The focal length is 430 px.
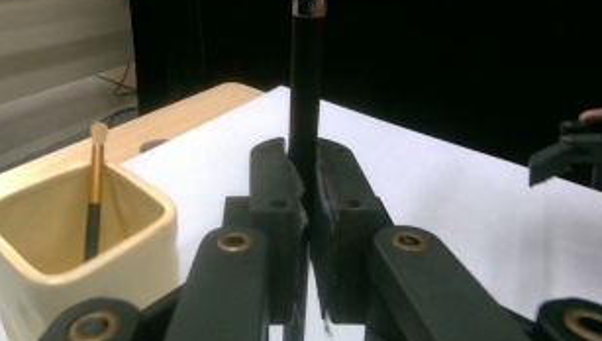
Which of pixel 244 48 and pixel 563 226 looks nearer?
pixel 563 226

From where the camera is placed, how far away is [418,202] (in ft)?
1.528

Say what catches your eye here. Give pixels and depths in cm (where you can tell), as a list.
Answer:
- cup (77,243): 26.3 cm
- black brush (306,59)

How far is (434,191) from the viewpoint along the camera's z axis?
48.9 cm

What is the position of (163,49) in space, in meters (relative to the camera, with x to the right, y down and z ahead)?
(-0.475, -0.417, 1.411)

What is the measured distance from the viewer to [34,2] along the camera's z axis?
1.316 meters

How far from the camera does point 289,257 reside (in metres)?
0.079

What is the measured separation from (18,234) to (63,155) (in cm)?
28.2

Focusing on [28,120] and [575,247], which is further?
[28,120]

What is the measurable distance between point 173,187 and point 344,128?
261 millimetres

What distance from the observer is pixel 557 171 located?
0.349 meters

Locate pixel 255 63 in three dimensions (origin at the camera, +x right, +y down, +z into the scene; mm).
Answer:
(-149, -349, 1364)

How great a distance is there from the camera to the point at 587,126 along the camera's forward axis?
0.366m

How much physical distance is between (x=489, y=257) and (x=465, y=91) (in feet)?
2.278

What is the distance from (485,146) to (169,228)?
0.972 metres

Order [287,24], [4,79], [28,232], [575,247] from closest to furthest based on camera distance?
[28,232] < [575,247] < [287,24] < [4,79]

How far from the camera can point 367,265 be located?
78 millimetres

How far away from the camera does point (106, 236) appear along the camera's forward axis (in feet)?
0.901
